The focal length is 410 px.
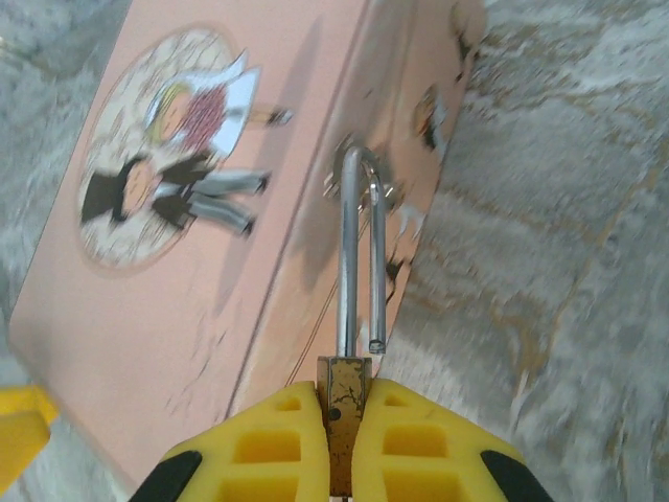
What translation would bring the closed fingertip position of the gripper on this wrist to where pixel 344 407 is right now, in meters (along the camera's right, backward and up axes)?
(0.001, 0.013, 0.005)

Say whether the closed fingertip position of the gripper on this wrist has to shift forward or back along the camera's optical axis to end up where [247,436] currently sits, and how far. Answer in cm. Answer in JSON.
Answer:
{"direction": "back", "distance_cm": 2.3}

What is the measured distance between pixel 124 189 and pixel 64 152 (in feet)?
1.15

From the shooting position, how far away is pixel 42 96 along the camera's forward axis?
1.773 ft

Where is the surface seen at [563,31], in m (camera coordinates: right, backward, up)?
(0.100, -0.177, 0.096)

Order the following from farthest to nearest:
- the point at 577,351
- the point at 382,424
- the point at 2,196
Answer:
the point at 2,196 → the point at 577,351 → the point at 382,424

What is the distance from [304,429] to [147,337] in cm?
9.8

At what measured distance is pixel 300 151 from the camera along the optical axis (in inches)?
5.00

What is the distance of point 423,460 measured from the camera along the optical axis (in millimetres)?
61

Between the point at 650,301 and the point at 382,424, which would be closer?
the point at 382,424

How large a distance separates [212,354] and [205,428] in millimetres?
22

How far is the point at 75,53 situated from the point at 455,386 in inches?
23.37

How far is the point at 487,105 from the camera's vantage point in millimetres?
189

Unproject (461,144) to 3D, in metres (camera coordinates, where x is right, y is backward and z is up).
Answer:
(0.059, -0.191, 0.050)

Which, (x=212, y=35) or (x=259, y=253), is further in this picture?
(x=212, y=35)

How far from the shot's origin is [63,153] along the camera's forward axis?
0.45 m

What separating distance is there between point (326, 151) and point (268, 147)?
2.3cm

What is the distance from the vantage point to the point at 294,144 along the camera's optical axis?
0.13 meters

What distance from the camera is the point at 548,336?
153 mm

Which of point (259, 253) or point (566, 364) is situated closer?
point (259, 253)

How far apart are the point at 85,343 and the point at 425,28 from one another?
7.24 inches

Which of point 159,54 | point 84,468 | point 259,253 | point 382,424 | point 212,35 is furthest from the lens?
point 84,468

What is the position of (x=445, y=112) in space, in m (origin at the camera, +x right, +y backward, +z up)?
(0.049, -0.183, 0.063)

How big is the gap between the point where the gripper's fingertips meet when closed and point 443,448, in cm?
3.2

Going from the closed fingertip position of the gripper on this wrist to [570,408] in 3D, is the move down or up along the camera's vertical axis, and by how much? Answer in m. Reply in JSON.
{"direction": "down", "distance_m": 0.020}

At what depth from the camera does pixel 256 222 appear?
13.0 centimetres

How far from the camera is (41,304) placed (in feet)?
0.65
